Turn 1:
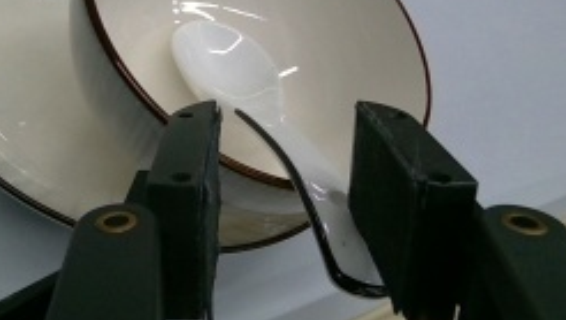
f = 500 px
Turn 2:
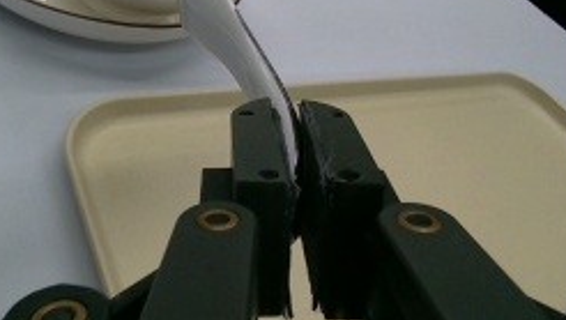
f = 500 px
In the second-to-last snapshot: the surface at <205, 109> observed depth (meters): 0.098
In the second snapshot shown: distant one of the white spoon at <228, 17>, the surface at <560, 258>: surface at <560, 258>
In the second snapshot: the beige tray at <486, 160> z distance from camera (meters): 0.338
